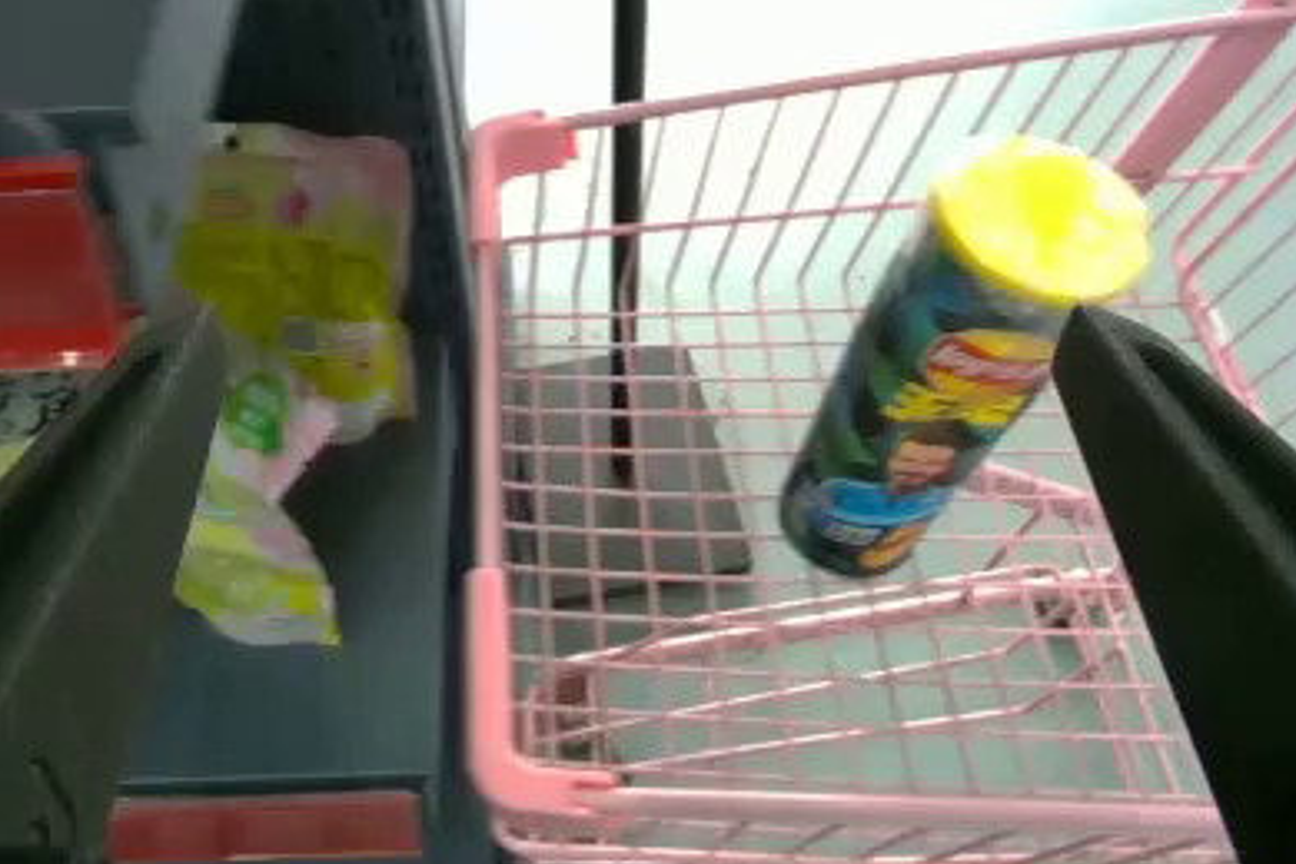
Range to the yellow lid in cm? Digits only.
Answer:
31.4
To pick up the yellow lid, how wide is it across in cm? Digits only.
Answer:
5.9
